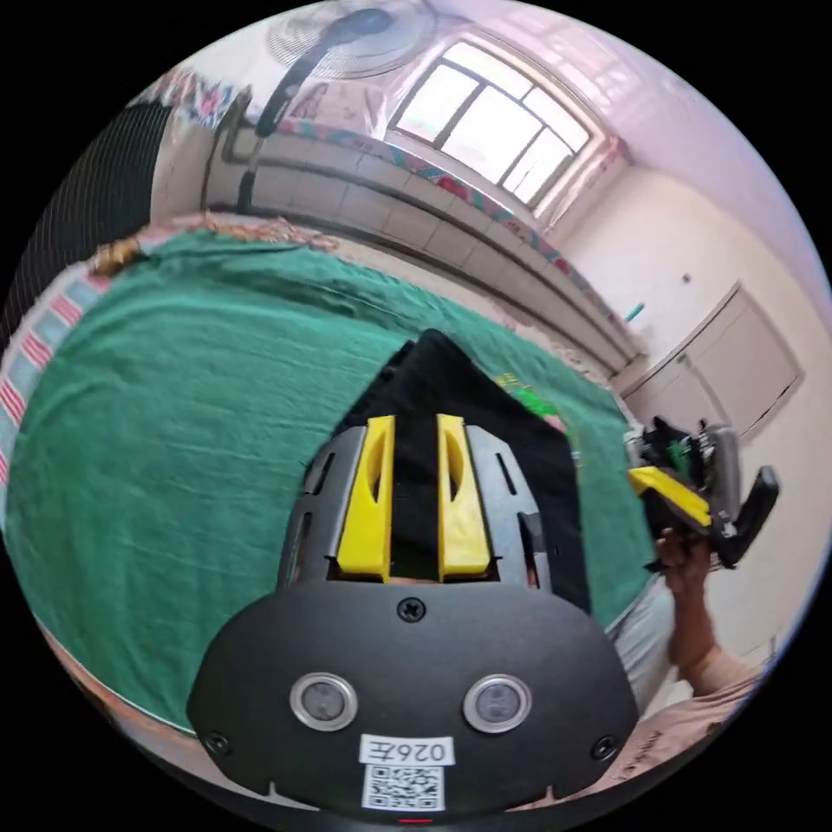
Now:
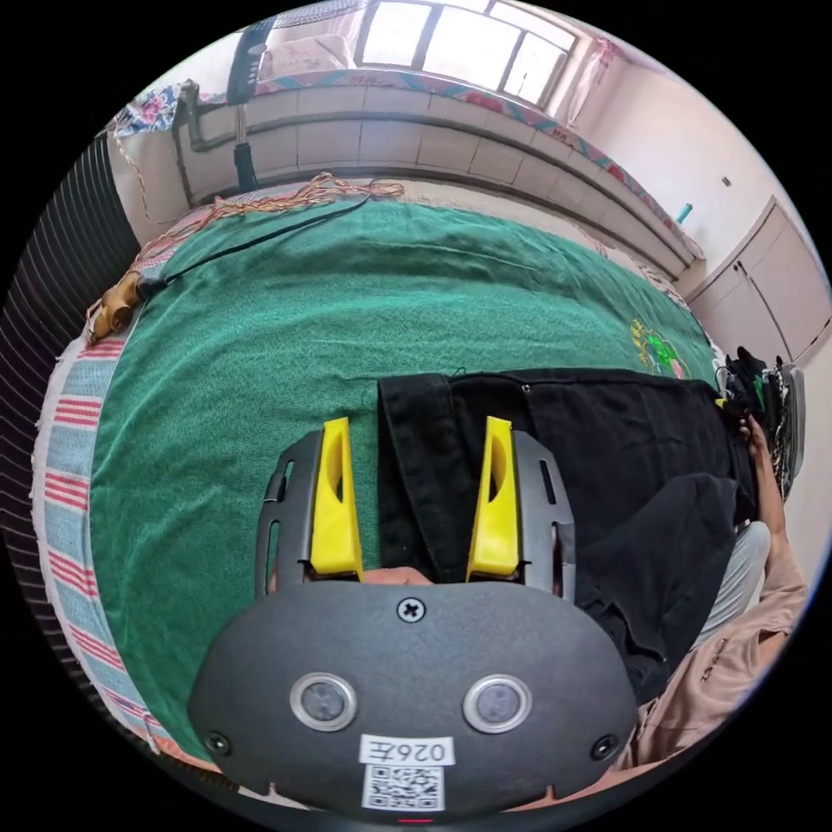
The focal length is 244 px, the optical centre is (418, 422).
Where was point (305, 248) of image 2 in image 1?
[238, 269]
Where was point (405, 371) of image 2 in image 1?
[243, 349]
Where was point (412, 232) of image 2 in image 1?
[311, 275]
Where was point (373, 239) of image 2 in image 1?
[280, 274]
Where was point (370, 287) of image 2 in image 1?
[260, 302]
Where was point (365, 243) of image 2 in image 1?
[273, 275]
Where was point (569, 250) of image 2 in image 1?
[457, 312]
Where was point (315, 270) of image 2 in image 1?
[234, 285]
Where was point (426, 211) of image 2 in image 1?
[337, 264]
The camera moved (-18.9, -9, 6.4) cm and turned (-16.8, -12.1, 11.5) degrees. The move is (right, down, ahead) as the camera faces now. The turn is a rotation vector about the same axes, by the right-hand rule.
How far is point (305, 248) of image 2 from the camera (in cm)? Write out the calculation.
Match in image 1: (238, 269)
Lens distortion: too large to triangulate
Estimated depth ~ 24.8 cm
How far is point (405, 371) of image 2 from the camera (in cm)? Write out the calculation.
Match in image 1: (243, 349)
Lens distortion: too large to triangulate
Estimated depth ~ 22.1 cm
